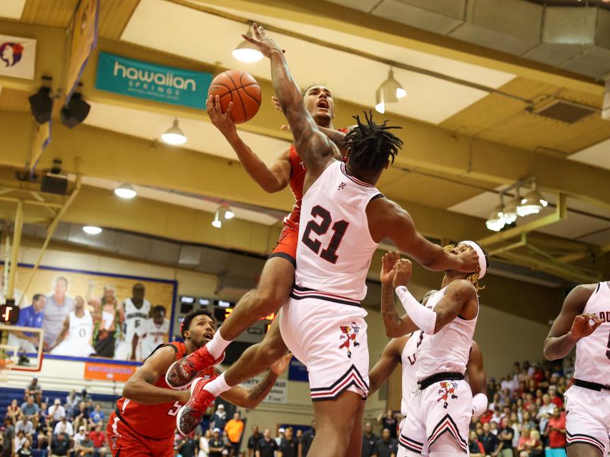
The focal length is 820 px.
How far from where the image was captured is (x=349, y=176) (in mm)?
4844

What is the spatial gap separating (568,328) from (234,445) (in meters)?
19.3

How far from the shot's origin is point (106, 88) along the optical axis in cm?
1479

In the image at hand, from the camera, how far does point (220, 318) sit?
28.8m

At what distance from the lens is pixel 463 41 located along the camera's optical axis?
1198 centimetres

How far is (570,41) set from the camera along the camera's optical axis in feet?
37.1

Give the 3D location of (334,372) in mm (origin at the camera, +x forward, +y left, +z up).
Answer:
(4584, -163, -802)

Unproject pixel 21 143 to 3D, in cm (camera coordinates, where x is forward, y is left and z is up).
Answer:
(1884, 646, 195)

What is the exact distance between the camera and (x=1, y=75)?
14539 mm

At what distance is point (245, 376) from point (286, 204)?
1481 cm

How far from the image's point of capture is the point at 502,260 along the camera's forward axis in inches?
929

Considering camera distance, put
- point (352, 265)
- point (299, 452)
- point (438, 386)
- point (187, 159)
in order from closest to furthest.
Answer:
point (352, 265), point (438, 386), point (187, 159), point (299, 452)

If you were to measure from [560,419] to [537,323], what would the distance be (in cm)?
1157

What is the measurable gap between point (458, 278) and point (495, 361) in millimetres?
23601

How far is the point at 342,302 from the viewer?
15.6ft

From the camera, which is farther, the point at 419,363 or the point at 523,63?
the point at 523,63

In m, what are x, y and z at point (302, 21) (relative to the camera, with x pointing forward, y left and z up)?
(11.06, 0.04, 2.78)

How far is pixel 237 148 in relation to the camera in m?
5.07

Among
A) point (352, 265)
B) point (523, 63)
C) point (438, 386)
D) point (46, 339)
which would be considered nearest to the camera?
point (352, 265)

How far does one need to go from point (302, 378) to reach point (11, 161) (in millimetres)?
16695

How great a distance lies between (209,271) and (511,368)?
1131cm

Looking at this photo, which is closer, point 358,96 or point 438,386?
point 438,386
